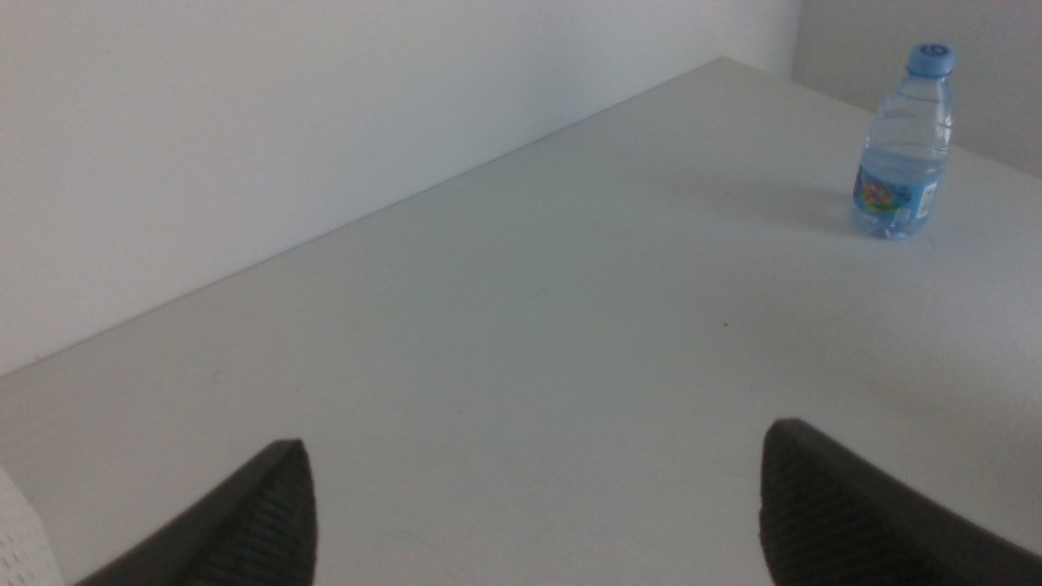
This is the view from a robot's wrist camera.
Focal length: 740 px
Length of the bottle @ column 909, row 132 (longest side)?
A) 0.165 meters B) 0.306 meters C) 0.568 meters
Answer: A
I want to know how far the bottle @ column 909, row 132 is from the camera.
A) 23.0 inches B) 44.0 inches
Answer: A
